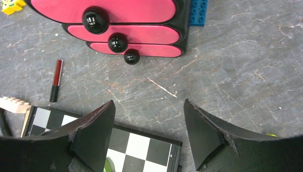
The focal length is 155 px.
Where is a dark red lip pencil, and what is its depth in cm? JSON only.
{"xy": [55, 80], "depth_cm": 35.5}
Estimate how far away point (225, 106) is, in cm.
26.8
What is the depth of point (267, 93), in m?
0.256
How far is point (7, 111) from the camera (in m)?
0.388
